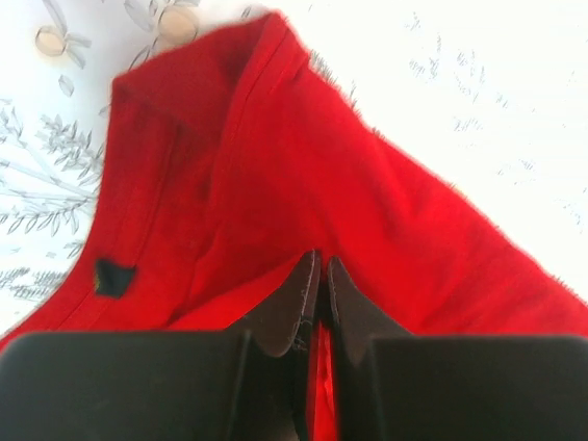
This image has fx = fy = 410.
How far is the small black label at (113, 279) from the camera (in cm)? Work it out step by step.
Real size ≈ 1.4 cm
Edges: (95, 275), (129, 284)
Size in the image = √((129 - 95)² + (284 - 275)²) = 35 px
Depth = focal length × real size / size in the image = 410 × 1.4 / 35 = 16.4 cm
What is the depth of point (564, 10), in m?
0.164
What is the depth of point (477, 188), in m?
0.194
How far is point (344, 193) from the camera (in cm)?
17.4
